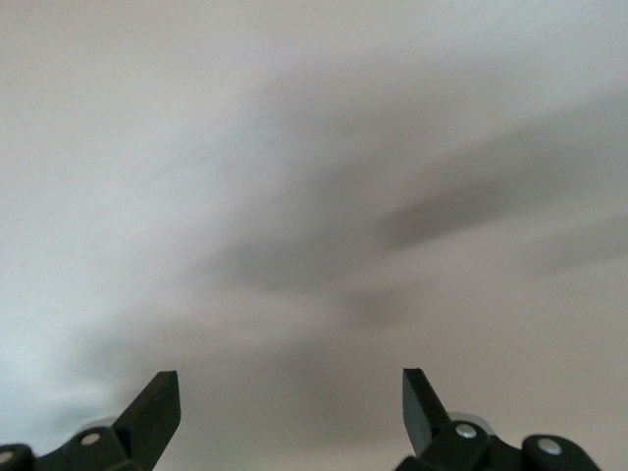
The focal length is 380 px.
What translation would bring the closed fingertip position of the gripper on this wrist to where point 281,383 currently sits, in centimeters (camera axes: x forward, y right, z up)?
(13.5, -1.7, -5.6)

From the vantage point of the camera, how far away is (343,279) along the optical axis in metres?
0.239

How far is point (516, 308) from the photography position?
0.212 metres

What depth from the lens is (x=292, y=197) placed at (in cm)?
22.5

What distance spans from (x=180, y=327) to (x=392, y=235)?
0.633 ft

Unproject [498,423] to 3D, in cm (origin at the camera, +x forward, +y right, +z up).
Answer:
(25.1, 12.2, -12.4)

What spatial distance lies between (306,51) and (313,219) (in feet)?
0.297

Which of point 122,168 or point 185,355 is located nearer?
point 122,168

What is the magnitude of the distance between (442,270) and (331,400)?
0.473ft

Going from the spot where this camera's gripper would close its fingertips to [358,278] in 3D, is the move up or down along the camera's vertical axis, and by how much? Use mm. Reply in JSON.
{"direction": "up", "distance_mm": 34}

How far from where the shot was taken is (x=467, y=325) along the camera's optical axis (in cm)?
22.6

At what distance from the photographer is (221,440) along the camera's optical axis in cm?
36.0

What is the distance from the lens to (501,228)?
0.196 meters

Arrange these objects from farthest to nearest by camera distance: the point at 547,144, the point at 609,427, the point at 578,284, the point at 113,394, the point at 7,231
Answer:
1. the point at 113,394
2. the point at 7,231
3. the point at 609,427
4. the point at 578,284
5. the point at 547,144

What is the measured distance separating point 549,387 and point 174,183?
0.266m

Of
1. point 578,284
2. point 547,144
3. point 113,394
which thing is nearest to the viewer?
point 547,144

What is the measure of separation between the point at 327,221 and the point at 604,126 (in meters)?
0.139

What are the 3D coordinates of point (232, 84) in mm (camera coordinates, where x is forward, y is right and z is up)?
(205, -46, 83)

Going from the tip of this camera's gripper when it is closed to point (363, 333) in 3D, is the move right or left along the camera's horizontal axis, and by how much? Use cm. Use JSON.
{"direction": "right", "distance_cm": 4.2}

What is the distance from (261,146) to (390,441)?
0.781 feet

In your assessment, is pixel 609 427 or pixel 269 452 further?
pixel 269 452

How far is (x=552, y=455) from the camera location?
91mm

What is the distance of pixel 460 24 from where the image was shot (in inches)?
6.41

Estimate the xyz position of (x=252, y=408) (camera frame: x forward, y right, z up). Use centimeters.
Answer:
(32.5, -5.5, -14.8)

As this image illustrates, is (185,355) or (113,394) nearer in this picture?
(185,355)

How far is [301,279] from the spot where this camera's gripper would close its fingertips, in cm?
9.0

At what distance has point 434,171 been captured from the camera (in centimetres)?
19.3
